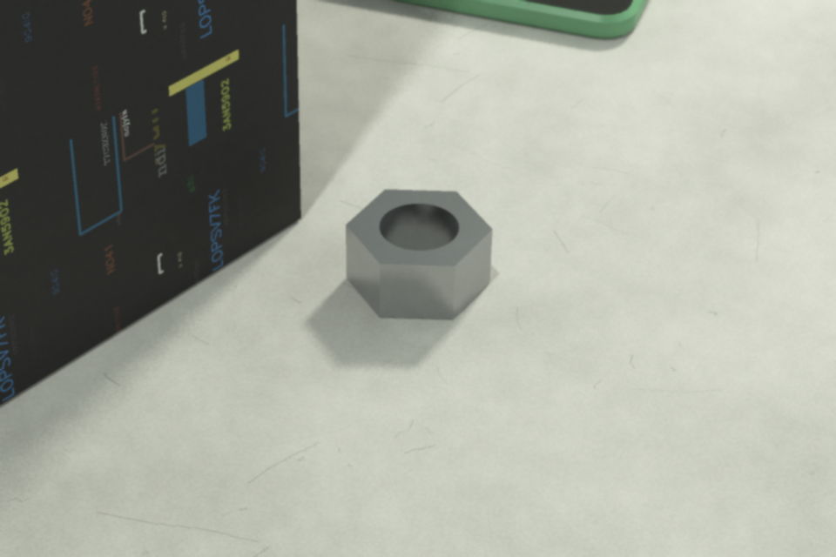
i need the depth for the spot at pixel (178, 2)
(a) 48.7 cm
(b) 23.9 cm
(a)
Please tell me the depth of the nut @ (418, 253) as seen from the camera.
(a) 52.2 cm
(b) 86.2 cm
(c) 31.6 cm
(a)
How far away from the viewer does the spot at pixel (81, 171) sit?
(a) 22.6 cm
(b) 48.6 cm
(b)
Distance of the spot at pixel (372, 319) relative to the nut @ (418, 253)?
2.1 cm
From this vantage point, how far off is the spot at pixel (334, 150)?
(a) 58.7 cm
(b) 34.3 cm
(a)
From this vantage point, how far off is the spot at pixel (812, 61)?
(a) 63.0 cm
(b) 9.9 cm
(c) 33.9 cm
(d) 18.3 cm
(a)
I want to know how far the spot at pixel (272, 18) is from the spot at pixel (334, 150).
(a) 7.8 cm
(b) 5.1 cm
(a)
